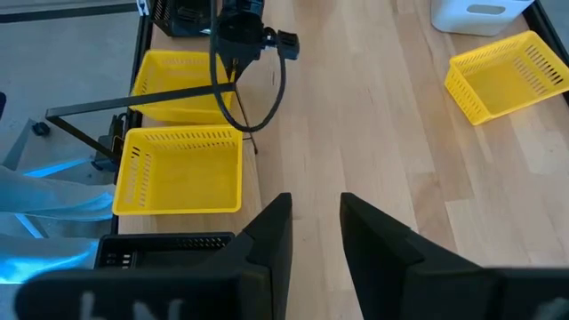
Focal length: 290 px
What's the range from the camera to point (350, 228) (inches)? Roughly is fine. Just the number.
4
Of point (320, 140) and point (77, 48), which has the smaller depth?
point (320, 140)
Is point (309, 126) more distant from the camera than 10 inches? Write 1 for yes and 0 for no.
1
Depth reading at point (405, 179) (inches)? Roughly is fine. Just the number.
17
